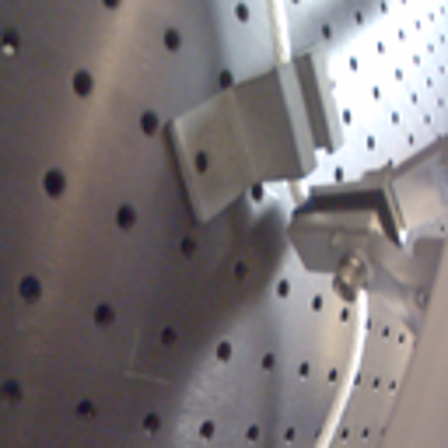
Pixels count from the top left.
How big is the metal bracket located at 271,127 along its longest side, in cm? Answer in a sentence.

Based on the photo, the length of the metal bracket located at 271,127 is estimated at 5.6 cm.

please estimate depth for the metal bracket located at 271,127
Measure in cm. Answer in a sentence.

The estimated depth of the metal bracket located at 271,127 from the camera is 12.6 cm.

